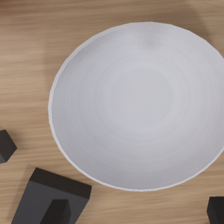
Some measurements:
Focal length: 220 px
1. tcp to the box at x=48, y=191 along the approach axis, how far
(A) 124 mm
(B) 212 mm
(A)
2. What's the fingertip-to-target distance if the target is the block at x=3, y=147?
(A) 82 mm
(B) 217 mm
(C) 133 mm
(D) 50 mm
(B)
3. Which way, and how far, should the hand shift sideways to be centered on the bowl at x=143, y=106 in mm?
7 mm right
